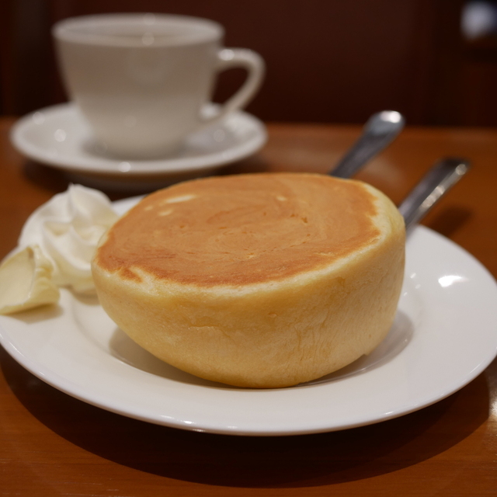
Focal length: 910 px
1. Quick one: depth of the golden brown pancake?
32.4 centimetres
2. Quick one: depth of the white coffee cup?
51.5 centimetres
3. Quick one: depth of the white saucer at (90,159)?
51.7 centimetres
